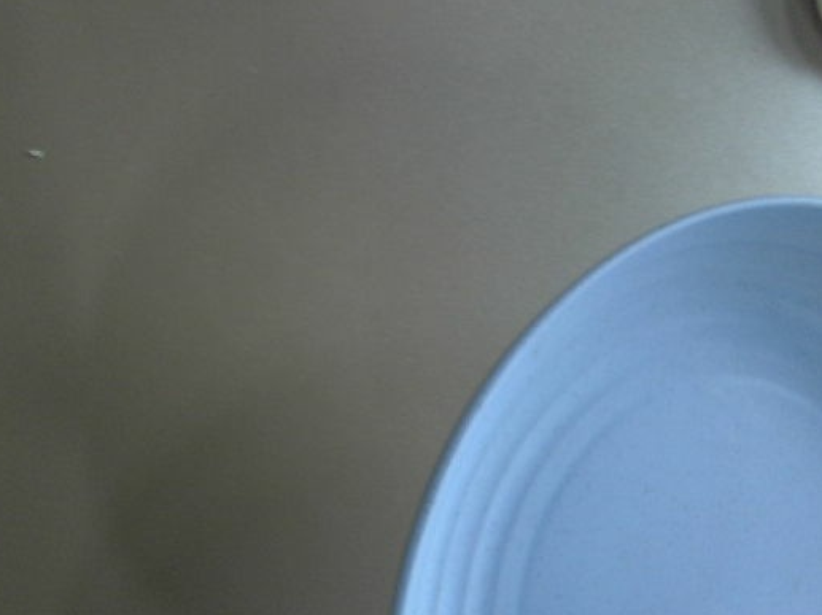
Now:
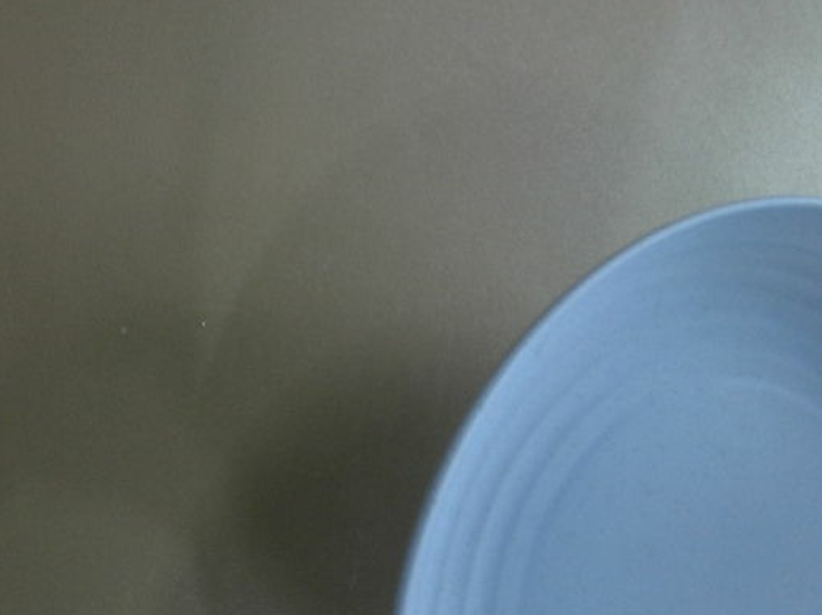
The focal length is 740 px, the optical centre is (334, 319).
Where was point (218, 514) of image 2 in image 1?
out of view
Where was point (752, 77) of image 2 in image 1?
out of view
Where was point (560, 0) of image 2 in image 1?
out of view
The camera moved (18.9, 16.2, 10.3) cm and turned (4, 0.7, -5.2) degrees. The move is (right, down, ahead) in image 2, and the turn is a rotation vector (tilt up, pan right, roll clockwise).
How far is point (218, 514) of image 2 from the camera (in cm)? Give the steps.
Same point in image 1: out of view, so can't triangulate
Depth ≈ 20.0 cm
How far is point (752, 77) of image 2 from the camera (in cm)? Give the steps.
Same point in image 1: out of view, so can't triangulate
Depth ≈ 26.6 cm
